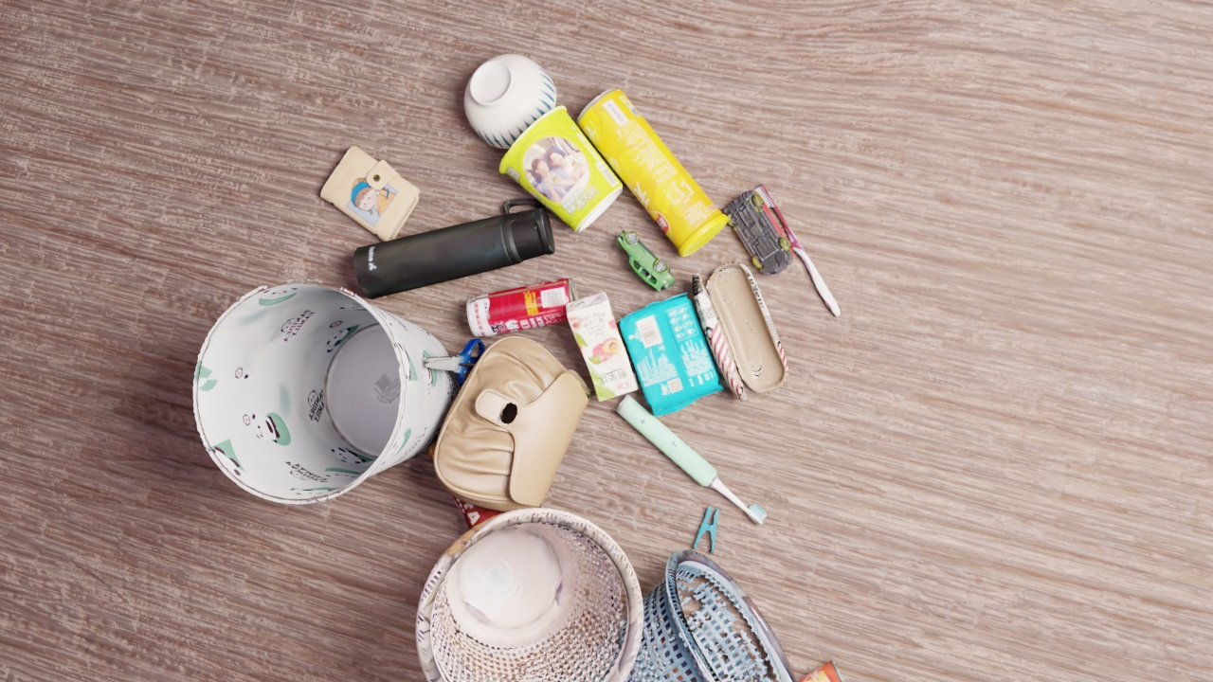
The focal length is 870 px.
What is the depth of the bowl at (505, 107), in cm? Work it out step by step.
Edge pixels: (471, 127), (539, 65)
Physical size parallel to the image plane ≈ 11.4 cm
Size in the image = √((539 − 471)² + (127 − 65)²) = 92 px
Distance from the camera = focal length × physical size ÷ size in the image = 870 × 11.4 ÷ 92 = 107.8 cm
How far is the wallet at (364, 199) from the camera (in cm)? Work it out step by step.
Edge pixels: (335, 166), (408, 218)
Physical size parallel to the image plane ≈ 11.6 cm
Size in the image = √((408 − 335)² + (218 − 166)²) = 90 px
Distance from the camera = focal length × physical size ÷ size in the image = 870 × 11.6 ÷ 90 = 112.1 cm
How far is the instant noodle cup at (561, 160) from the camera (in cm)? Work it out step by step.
Edge pixels: (523, 131), (604, 211)
Physical size parallel to the image plane ≈ 13.9 cm
Size in the image = √((604 − 523)² + (211 − 131)²) = 114 px
Distance from the camera = focal length × physical size ÷ size in the image = 870 × 13.9 ÷ 114 = 106.1 cm
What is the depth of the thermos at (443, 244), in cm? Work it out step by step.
Edge pixels: (355, 277), (550, 220)
Physical size parallel to the image plane ≈ 25.5 cm
Size in the image = √((550 − 355)² + (277 − 220)²) = 203 px
Distance from the camera = focal length × physical size ÷ size in the image = 870 × 25.5 ÷ 203 = 109.3 cm
